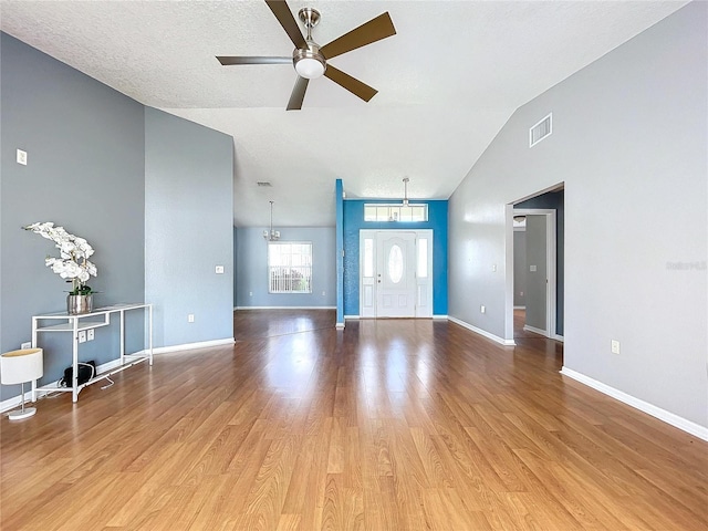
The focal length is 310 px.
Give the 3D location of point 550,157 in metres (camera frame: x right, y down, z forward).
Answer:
(2.28, -1.25, 3.63)

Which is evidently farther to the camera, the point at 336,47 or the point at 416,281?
the point at 416,281

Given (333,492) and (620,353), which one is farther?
(620,353)

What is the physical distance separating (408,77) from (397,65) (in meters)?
0.26

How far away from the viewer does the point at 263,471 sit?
1.75m

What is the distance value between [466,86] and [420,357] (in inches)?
130

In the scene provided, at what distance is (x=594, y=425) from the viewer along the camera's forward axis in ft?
7.49

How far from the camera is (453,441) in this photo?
6.72 ft

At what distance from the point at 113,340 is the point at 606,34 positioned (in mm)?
5832

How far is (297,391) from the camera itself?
2.94 meters

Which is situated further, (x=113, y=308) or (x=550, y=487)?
(x=113, y=308)

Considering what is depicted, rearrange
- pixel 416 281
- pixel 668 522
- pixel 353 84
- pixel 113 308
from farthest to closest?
pixel 416 281
pixel 113 308
pixel 353 84
pixel 668 522

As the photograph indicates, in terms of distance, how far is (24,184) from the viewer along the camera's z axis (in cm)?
275

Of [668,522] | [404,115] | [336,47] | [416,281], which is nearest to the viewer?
[668,522]

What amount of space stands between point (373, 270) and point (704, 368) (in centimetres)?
561

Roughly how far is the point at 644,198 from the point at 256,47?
3.60 meters

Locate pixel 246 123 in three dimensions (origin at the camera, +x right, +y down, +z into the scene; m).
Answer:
(-1.59, -2.10, 4.62)

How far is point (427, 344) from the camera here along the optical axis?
189 inches

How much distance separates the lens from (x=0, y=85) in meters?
2.59

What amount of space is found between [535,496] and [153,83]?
4974mm

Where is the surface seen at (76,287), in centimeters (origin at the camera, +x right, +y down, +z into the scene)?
(-261, 20, 295)

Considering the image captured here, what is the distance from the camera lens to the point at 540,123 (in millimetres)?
3781

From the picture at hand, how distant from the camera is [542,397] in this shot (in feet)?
9.12
